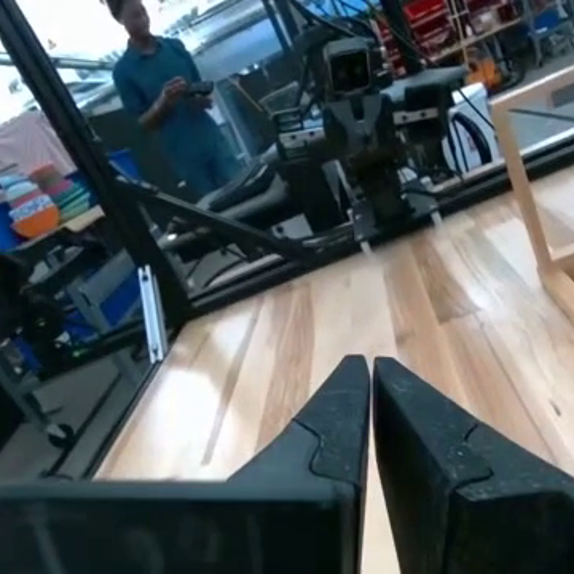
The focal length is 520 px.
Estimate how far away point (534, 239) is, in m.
0.446
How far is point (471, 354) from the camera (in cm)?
42.7
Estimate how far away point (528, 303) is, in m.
0.460
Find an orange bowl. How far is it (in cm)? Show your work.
Position in the image: (40, 217)
Opposite edges: (18, 233), (58, 214)
Apparent size = √((58 − 18)² + (233 − 214)²) = 44 px
Physical size ≈ 20.0 cm
Distance = focal length × physical size / apparent size = 520 × 20.0 / 44 = 236.4 cm
